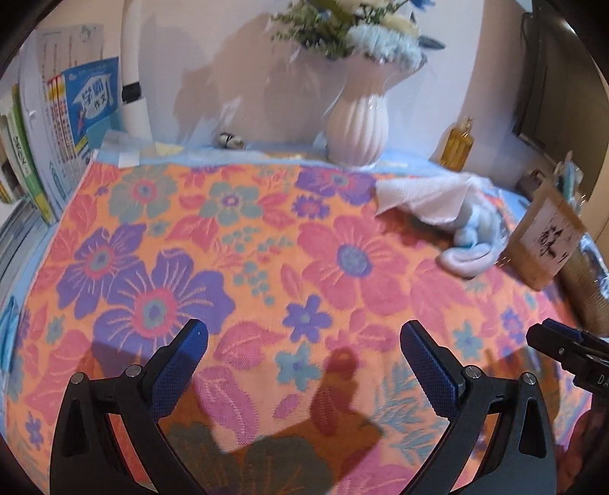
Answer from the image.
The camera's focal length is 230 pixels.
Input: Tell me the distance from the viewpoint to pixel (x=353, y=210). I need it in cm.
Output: 24.5
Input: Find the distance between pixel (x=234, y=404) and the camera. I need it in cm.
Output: 10.9
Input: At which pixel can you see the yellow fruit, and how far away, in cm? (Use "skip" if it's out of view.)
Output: skip
